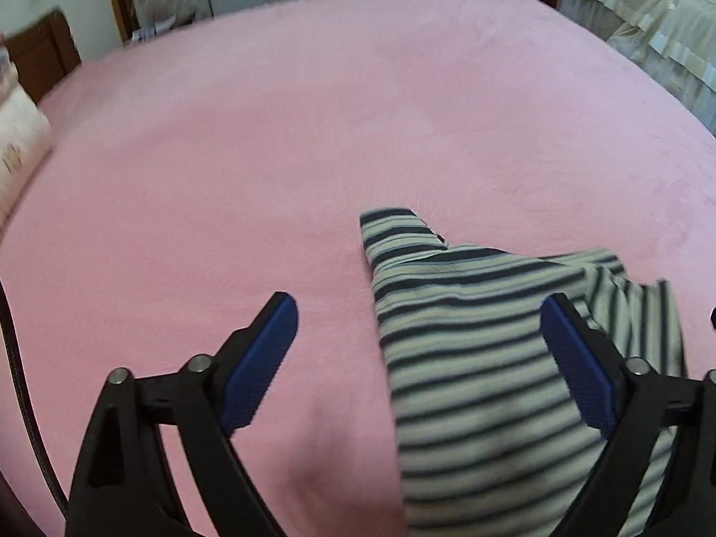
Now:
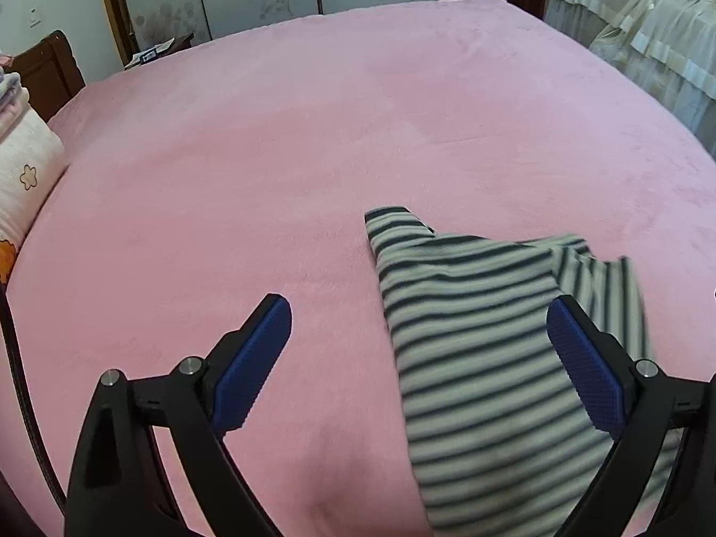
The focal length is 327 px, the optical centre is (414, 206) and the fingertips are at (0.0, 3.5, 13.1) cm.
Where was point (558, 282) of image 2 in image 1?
[590, 308]
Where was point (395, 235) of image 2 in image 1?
[397, 245]
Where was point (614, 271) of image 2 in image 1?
[651, 297]
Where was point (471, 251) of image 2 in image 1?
[489, 268]
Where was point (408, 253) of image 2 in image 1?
[413, 270]
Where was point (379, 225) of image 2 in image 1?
[378, 231]
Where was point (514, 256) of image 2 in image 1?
[540, 276]
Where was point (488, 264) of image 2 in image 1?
[509, 285]
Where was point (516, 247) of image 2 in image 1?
[543, 265]
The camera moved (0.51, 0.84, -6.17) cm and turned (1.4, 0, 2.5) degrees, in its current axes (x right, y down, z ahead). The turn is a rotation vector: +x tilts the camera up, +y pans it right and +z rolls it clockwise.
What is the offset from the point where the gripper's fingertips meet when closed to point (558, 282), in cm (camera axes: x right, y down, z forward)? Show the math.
Match in image 1: (590, 308)
Lens distortion: too large to triangulate
Depth by eye ≈ 28.1 cm
Right of the camera ≈ 13.5 cm
Down from the camera ≈ 7.1 cm
From the fingertips = (right, down, depth) − fingertips = (13.5, 7.1, 28.1) − (0.0, 3.5, 13.1) = (13.5, 3.6, 15.0) cm
Between the fingers? no
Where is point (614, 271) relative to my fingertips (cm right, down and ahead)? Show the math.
Match in image 1: (651, 297)
Lens distortion: too large to triangulate
Depth by eye ≈ 28.1 cm
Right of the camera ≈ 20.1 cm
Down from the camera ≈ 6.6 cm
From the fingertips = (right, down, depth) − fingertips = (20.1, 6.6, 28.1) − (0.0, 3.5, 13.1) = (20.1, 3.1, 15.0) cm
Between the fingers? no
